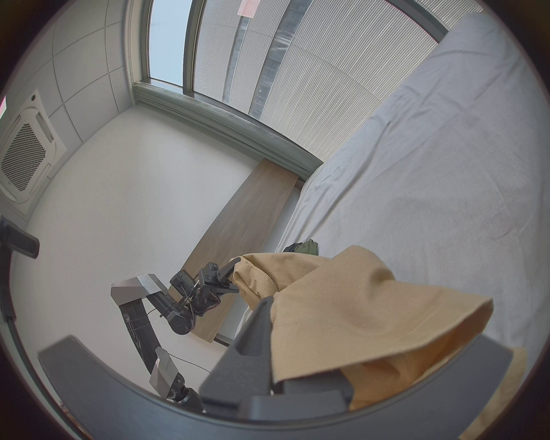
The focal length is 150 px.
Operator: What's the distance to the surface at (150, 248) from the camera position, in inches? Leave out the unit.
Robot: 33
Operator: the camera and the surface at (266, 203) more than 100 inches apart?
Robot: no
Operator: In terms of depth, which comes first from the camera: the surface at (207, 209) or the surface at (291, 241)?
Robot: surface at (291, 241)
